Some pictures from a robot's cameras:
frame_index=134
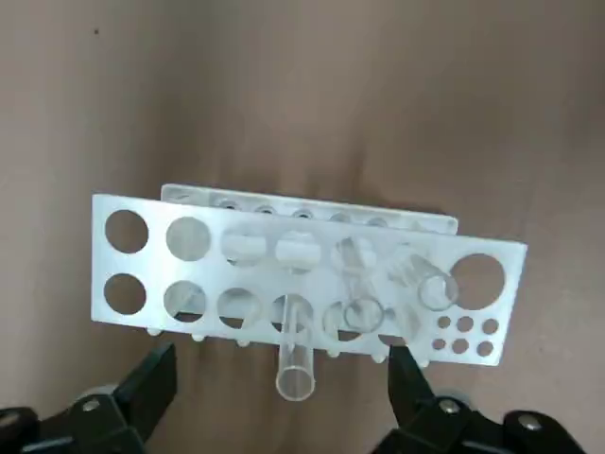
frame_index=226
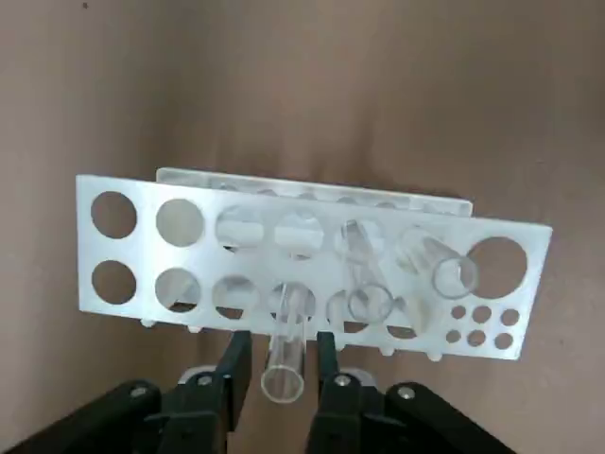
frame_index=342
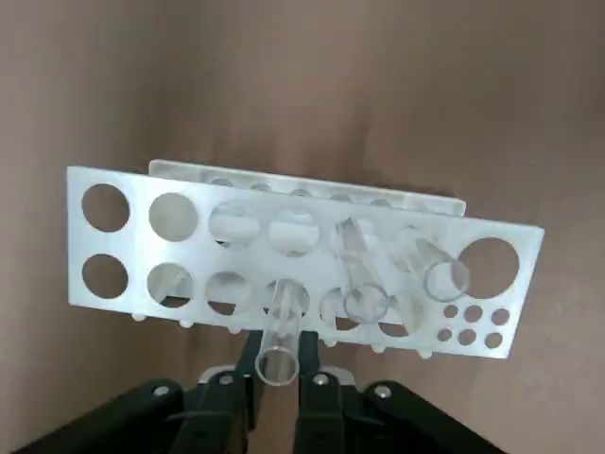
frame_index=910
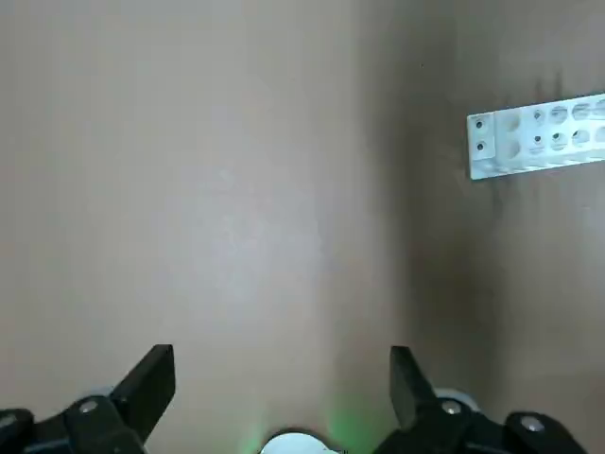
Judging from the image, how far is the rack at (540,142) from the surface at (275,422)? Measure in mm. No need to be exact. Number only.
657
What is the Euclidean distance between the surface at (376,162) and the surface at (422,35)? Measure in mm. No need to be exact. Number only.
195
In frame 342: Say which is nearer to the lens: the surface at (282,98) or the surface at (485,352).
surface at (485,352)
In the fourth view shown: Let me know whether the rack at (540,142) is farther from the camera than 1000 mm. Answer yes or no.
no
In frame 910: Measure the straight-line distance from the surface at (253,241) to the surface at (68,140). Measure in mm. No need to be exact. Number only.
343
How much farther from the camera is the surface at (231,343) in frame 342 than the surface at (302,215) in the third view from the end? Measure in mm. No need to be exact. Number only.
116
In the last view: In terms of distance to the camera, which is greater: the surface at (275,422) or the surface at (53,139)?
surface at (275,422)
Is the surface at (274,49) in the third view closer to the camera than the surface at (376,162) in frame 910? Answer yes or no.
yes
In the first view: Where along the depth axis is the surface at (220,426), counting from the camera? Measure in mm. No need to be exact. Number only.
315
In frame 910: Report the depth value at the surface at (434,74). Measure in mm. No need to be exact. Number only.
553
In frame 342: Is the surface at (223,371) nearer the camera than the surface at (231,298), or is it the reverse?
surface at (223,371)
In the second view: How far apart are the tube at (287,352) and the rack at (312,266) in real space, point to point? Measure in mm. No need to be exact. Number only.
45
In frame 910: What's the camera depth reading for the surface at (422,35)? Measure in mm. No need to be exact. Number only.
540
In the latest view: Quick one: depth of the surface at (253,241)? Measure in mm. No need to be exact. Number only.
619
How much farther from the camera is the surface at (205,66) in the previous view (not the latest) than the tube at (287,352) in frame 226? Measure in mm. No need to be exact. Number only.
103
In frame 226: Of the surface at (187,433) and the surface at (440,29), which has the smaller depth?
surface at (187,433)
